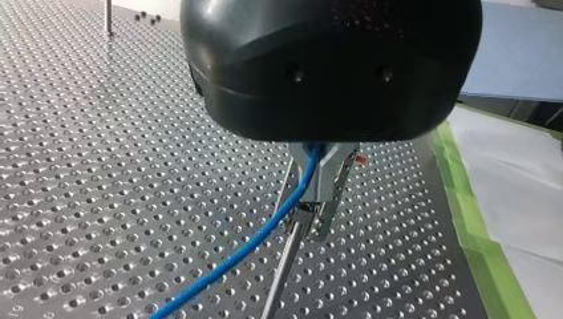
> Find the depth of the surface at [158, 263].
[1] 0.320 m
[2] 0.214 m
1
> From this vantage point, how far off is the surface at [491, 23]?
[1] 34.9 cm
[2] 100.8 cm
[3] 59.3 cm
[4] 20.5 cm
2
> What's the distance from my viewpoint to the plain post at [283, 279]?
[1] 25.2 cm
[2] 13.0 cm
1
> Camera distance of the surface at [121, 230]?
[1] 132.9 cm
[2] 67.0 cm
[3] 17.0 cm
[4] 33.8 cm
4
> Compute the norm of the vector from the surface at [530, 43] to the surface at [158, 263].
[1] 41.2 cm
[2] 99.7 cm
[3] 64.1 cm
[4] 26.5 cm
2
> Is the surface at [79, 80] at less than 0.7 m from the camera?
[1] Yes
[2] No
1
